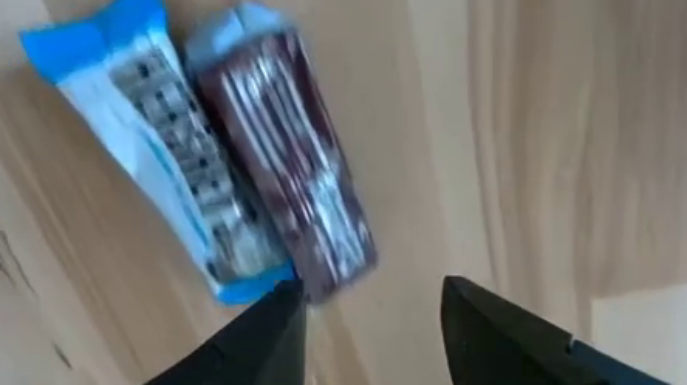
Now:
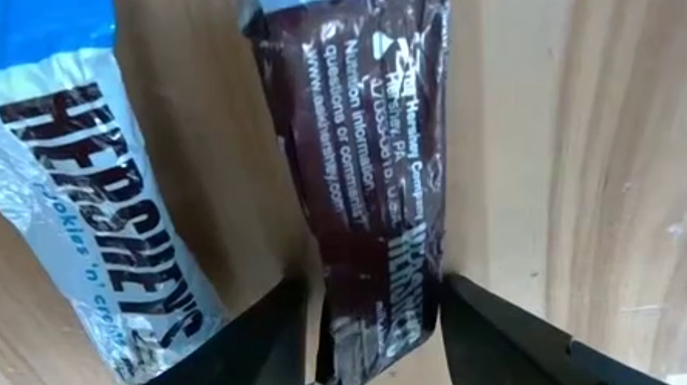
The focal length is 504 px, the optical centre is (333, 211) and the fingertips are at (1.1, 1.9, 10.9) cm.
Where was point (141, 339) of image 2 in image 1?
[222, 235]
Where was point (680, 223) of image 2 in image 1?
[569, 167]
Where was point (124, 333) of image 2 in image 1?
[207, 234]
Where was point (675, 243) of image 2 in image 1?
[570, 181]
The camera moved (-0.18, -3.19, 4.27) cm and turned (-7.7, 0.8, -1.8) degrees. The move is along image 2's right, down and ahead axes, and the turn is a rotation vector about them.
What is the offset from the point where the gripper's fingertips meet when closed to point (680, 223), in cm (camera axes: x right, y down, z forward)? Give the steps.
In image 1: (569, 167)
Lens distortion: small
Corrected for the turn = (569, 167) rotated by (7.7, -0.8, 1.8) degrees = (567, 106)
Shift in y = 106 − 223 = -117 px
Pixels from centre = 106 − 211 = -105 px
Depth = (focal length × move down − pixels from centre × move ahead) / shift = (504 × (-3.19) − (-105) × 4.27) / (-117) = (-1607.76 − (-448.35)) / (-117) = -1159.41 / (-117) = 9.9 cm
Right of the camera = (x − centre x) × depth / focal length = (680 − 333) × 9.9 / 504 = 6.8 cm
Down from the camera = (y − centre y) × depth / focal length = (223 − 211) × 9.9 / 504 = 0.2 cm
Offset = (right, down, depth) − fingertips = (6.8, 0.2, 9.9) − (1.1, 1.9, 10.9) = (5.7, -1.7, -1.0) cm
Between the fingers? no
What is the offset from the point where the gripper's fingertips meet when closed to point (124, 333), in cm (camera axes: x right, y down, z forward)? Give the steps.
In image 1: (207, 234)
Lens distortion: small
Corrected for the turn = (207, 234) rotated by (7.7, -0.8, 1.8) degrees = (199, 162)
Shift in y = 162 − 333 = -171 px
Pixels from centre = 162 − 211 = -49 px
Depth = (focal length × move down − pixels from centre × move ahead) / shift = (504 × (-3.19) − (-49) × 4.27) / (-171) = (-1607.76 − (-209.23)) / (-171) = -1398.53 / (-171) = 8.2 cm
Right of the camera = (x − centre x) × depth / focal length = (124 − 333) × 8.2 / 504 = -3.4 cm
Down from the camera = (y − centre y) × depth / focal length = (333 − 211) × 8.2 / 504 = 2.0 cm
Offset = (right, down, depth) − fingertips = (-3.4, 2.0, 8.2) − (1.1, 1.9, 10.9) = (-4.5, 0.1, -2.7) cm
Between the fingers? maybe
